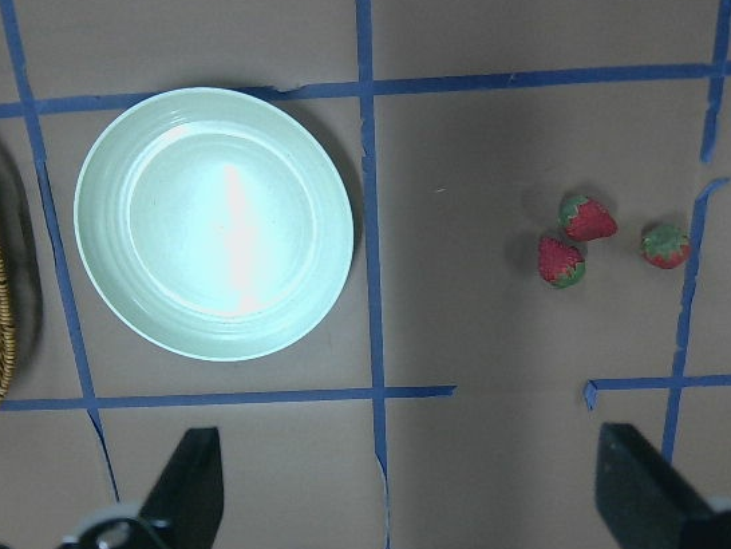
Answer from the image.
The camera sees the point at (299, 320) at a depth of 0.469 m.
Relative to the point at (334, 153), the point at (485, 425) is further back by 0.068 m.
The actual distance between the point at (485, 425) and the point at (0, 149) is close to 0.424 m.
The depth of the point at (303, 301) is 0.468 m.
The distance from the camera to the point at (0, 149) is 0.449 m.
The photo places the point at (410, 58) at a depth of 0.426 m.
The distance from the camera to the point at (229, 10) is 0.418 m.
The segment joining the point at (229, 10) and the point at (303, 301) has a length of 0.207 m.
